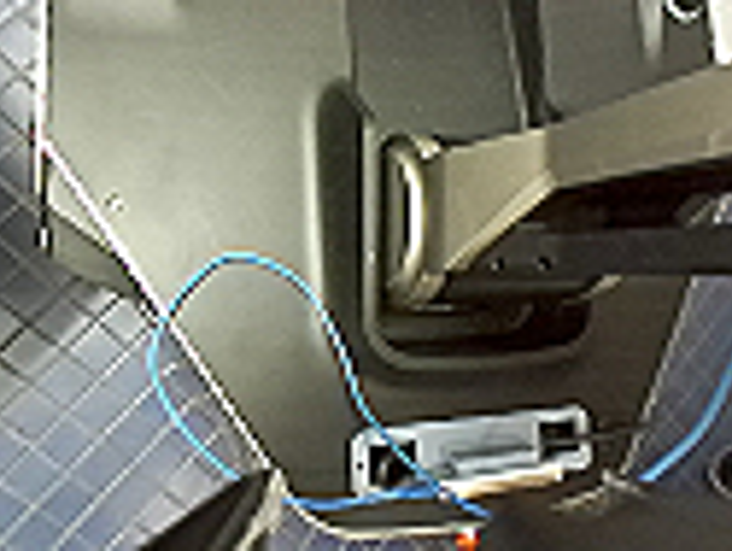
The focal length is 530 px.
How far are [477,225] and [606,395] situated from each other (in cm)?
28.9

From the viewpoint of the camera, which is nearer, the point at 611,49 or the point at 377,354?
the point at 377,354

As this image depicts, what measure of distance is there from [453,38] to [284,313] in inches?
12.19

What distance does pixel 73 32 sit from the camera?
355mm

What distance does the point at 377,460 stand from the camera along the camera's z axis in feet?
1.340

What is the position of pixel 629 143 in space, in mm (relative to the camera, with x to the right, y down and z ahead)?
(109, -55, 226)

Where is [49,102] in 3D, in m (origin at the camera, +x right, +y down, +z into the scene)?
(-0.213, -0.117, 0.345)

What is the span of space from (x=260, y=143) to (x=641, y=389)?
41.9 cm

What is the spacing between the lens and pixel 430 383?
0.429m

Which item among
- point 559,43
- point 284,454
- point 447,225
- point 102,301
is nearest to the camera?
point 447,225

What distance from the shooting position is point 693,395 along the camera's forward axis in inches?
39.28

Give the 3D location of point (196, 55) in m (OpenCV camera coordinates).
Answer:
(-0.125, -0.162, 0.384)

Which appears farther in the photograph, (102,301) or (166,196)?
(102,301)

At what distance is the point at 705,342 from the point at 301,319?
0.916m

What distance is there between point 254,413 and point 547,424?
255 mm

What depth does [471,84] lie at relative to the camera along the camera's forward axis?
0.499 metres

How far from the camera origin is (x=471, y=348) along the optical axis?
1.456ft

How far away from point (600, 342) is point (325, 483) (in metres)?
0.284

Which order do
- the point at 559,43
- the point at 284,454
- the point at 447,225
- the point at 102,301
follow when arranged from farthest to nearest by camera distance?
the point at 102,301 → the point at 559,43 → the point at 284,454 → the point at 447,225

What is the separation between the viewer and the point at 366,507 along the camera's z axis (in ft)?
1.312

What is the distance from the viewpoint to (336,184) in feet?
1.293

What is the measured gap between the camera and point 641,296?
20.36 inches

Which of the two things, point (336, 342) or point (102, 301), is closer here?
point (336, 342)
